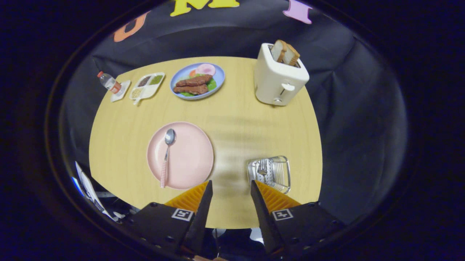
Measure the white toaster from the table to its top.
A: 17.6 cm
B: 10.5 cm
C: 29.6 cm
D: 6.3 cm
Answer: A: 17.6 cm
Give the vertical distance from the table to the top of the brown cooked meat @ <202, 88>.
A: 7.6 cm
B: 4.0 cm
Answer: B: 4.0 cm
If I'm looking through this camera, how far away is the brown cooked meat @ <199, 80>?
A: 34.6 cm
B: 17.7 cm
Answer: A: 34.6 cm
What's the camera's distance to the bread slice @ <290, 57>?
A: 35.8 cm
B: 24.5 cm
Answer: B: 24.5 cm
